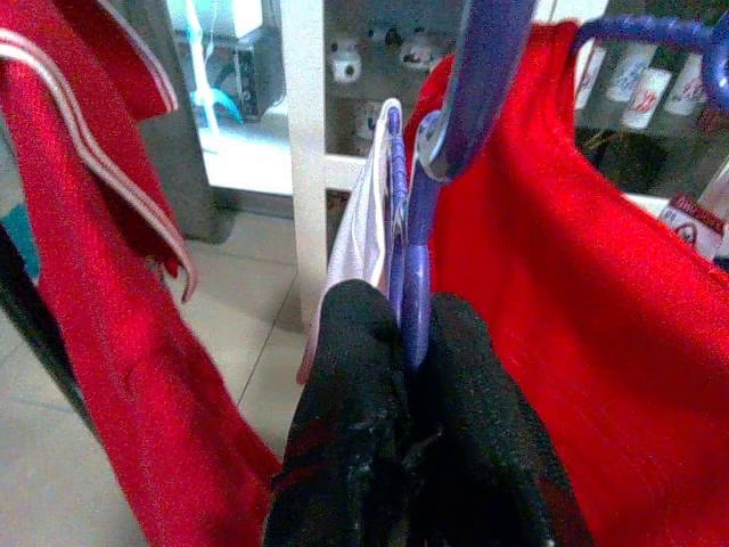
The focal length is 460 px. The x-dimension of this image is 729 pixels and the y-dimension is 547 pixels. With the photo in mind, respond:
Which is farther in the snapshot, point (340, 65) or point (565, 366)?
point (340, 65)

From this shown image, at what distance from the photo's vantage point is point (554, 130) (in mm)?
204

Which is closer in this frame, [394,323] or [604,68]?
[394,323]

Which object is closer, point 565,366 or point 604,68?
point 565,366

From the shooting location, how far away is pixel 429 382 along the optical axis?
2.81 inches

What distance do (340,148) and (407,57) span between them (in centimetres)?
19.2

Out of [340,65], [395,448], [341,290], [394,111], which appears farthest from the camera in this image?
[340,65]

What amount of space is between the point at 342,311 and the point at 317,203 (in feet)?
2.57

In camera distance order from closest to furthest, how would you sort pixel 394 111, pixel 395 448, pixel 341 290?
pixel 395 448 < pixel 341 290 < pixel 394 111

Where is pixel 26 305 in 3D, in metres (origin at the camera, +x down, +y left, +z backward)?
(0.024, 0.235, -0.323)

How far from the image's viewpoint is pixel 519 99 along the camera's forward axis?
210mm

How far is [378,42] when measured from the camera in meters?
0.78

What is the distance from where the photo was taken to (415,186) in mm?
70

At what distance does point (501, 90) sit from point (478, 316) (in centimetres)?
4.2

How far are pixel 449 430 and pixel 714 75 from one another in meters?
0.17

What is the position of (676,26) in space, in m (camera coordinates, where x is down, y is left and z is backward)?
(-0.086, -0.109, -0.160)

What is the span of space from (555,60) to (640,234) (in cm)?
9.0

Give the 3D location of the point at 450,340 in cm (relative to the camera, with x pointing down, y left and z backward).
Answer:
(1.1, -1.4, -7.5)

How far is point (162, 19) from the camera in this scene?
0.96 meters

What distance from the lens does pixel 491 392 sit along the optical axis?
65 millimetres

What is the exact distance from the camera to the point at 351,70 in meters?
0.75

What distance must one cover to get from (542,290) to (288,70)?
607 millimetres

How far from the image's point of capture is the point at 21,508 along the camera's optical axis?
2.616ft
